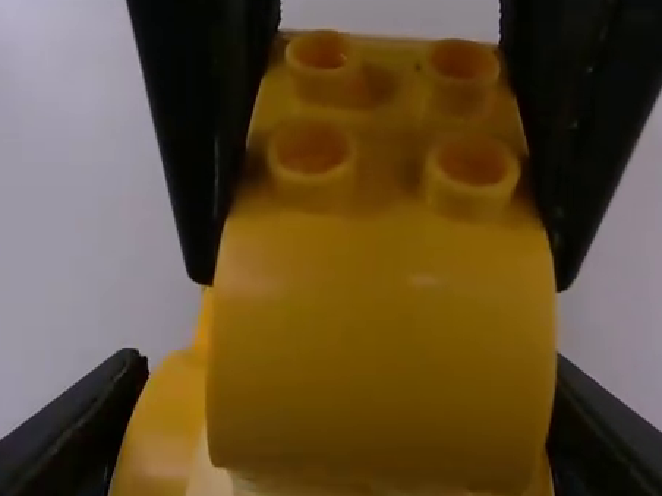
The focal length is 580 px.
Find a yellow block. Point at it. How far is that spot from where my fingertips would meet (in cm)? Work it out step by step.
Where the fingertips would meet: pixel (332, 379), depth ≈ 9.5 cm
Yellow block: pixel (382, 341), depth ≈ 5.2 cm
Ahead = object depth - fingertip depth = 5.2 - 9.5 = -4.3 cm
Right of the fingertips ≈ 0.4 cm
Down from the fingertips ≈ -1.9 cm
Total distance = √(ahead² + right² + down²) = √((-4.3)² + 0.4² + (-1.9)²) = 4.7 cm
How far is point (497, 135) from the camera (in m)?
0.064
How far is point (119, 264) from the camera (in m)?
0.124
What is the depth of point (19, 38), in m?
0.173
